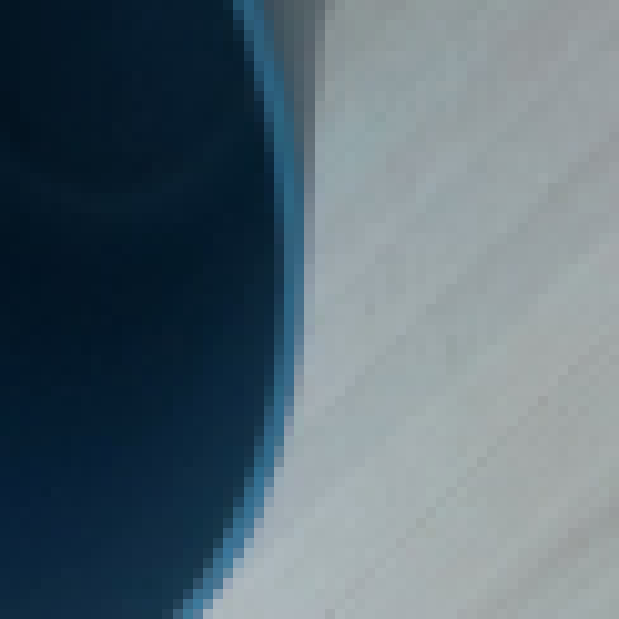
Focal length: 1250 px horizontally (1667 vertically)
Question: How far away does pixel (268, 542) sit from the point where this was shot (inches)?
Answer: approximately 9.8 inches

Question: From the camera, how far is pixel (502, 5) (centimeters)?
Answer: approximately 21.9 centimeters

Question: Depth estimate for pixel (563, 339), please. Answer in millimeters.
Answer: approximately 234 millimeters

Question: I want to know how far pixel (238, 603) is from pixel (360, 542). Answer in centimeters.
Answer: approximately 2.7 centimeters

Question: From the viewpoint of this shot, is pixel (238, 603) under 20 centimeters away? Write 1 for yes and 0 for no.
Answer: 0

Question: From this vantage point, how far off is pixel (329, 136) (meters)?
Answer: approximately 0.228 meters

